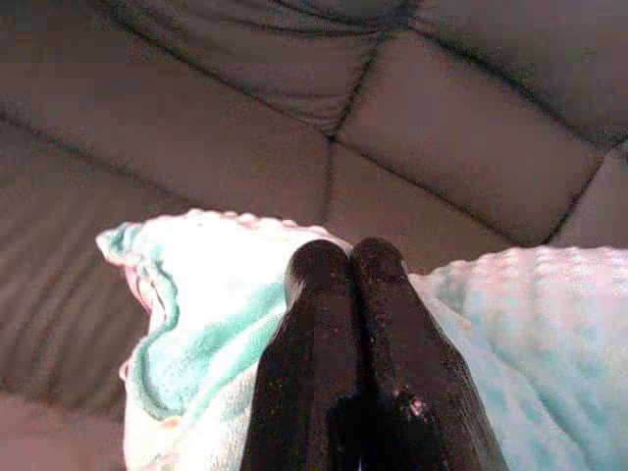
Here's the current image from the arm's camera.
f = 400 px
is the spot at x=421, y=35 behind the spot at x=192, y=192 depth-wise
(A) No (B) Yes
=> B
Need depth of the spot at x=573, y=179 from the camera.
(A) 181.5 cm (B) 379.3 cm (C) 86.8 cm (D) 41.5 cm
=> C
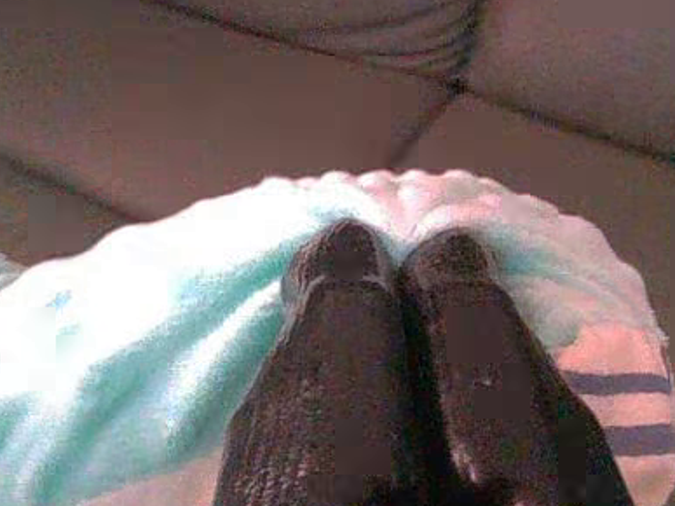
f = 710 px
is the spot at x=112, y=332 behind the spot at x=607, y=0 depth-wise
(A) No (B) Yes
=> A
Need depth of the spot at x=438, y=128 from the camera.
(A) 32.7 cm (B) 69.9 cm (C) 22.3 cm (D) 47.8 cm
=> B
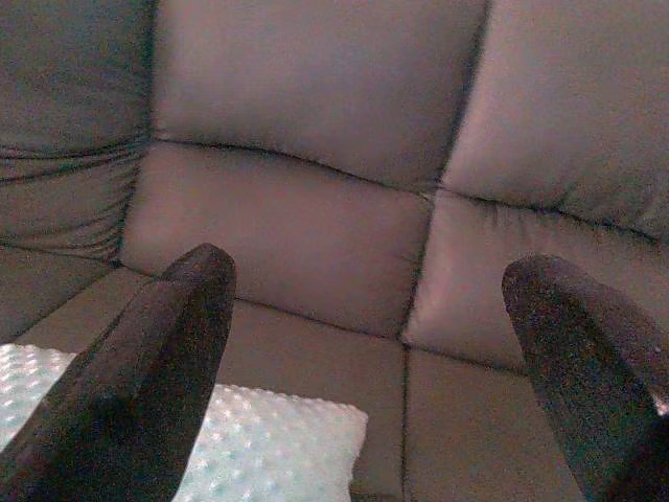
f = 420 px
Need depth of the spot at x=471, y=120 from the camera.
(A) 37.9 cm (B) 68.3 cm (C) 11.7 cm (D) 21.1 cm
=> B
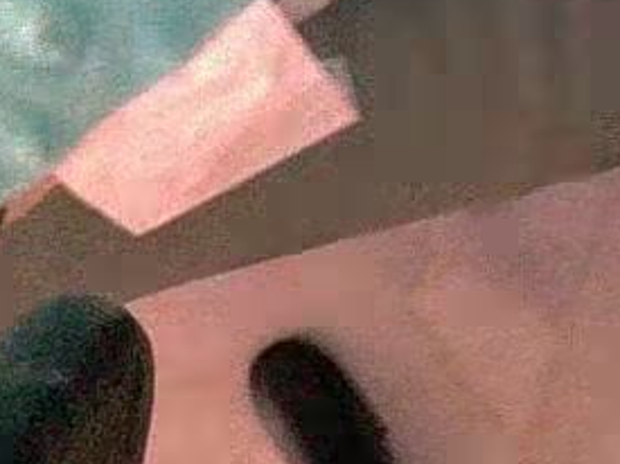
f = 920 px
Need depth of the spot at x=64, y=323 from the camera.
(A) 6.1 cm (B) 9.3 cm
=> B
